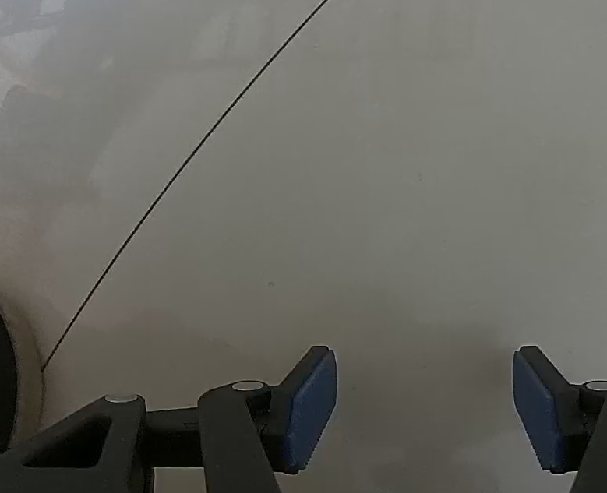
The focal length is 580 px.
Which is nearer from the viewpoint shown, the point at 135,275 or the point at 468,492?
the point at 468,492

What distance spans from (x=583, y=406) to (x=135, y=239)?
0.158 metres

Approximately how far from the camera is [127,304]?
0.653 ft

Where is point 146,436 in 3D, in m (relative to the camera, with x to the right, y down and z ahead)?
(-0.026, 0.030, 0.089)

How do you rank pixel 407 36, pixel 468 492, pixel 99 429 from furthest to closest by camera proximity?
pixel 407 36 > pixel 468 492 > pixel 99 429

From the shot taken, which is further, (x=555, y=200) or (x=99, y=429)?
(x=555, y=200)

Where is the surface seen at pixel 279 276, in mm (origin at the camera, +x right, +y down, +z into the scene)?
(-8, 9, 189)

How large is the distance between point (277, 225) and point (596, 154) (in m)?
0.108

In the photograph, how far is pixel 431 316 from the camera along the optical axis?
0.176m

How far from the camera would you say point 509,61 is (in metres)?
0.184

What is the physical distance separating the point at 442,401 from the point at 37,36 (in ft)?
0.737

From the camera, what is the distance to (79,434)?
0.082 m

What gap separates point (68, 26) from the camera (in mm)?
229

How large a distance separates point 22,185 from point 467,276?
0.175 meters

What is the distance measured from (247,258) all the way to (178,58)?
0.272 feet

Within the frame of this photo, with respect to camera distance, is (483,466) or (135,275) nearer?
(483,466)

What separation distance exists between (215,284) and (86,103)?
0.093 meters

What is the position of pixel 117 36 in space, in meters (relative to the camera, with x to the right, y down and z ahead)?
(-0.080, -0.084, 0.222)

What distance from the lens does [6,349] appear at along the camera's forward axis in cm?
18.1

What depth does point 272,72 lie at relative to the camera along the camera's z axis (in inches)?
7.97

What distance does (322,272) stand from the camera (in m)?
0.186

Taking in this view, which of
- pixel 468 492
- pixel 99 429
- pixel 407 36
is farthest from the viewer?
pixel 407 36

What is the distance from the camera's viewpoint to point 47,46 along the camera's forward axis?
23.0cm
